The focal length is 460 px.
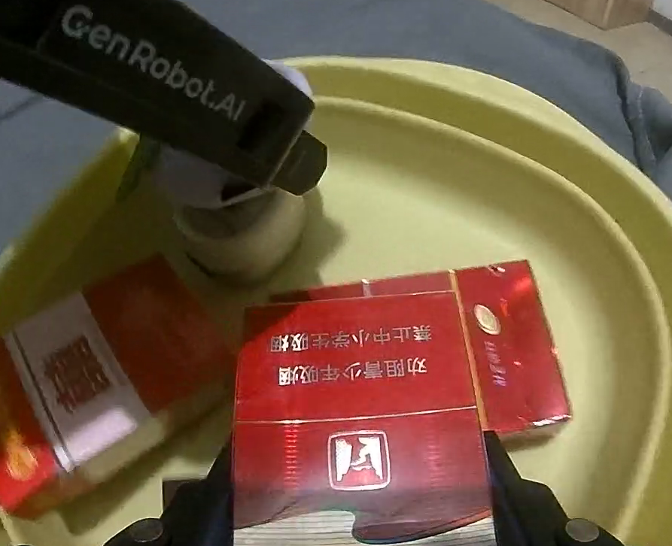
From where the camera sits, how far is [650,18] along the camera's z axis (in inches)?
54.54

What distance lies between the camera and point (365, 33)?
0.419 metres

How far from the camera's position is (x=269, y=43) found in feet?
1.377

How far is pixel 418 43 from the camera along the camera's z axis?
408 millimetres

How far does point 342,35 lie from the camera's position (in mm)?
418

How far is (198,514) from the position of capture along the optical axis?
0.089 meters
